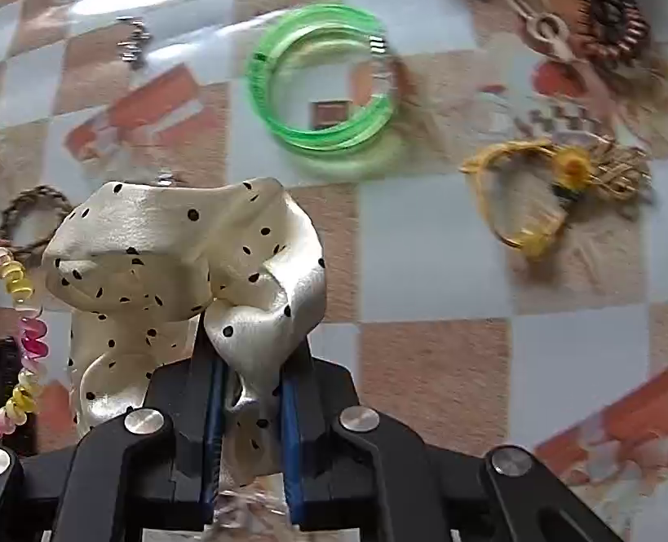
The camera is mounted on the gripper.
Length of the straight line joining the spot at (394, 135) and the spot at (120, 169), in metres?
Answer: Looks like 0.153 metres.
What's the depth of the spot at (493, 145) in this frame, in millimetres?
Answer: It's roughly 217 millimetres from the lens.
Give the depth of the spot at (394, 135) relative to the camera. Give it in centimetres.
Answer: Somewhere near 23.0 centimetres.
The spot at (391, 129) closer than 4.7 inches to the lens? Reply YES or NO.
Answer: NO
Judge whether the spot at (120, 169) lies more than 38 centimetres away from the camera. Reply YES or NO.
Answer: NO
